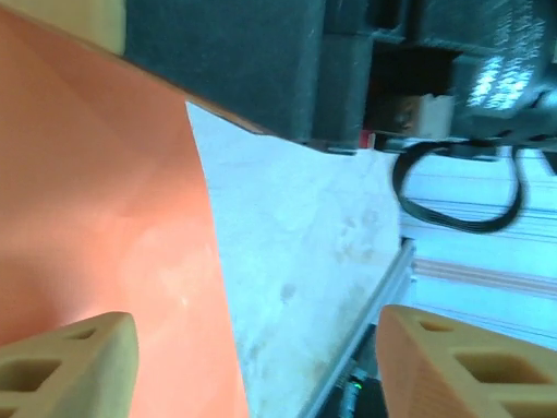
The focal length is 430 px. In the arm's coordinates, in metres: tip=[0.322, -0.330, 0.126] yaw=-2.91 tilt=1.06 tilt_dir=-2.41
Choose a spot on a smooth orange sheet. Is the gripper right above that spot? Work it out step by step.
Smooth orange sheet: at (59, 211)
Spot straight below the gripper: (132, 295)
Error right in the picture: about -0.022 m
Error up in the picture: about 0.025 m
Picture right, in the arm's axes = (cos(yaw), sin(yaw)) = (cos(-2.91), sin(-2.91)) = (-0.973, -0.230)
Picture up, in the arm's axes = (-sin(yaw), cos(yaw)) = (0.230, -0.973)
Move = error right * picture right + error up * picture up = -0.022 * (-0.973, -0.230) + 0.025 * (0.230, -0.973) = (0.027, -0.019) m
Goal = tip + move = (0.322, -0.330) + (0.027, -0.019) = (0.349, -0.349) m
Length of the move = sqrt(0.027^2 + (-0.019)^2) = 0.033 m
Lined up (within 0.02 m)? 0.033 >= 0.02, so no
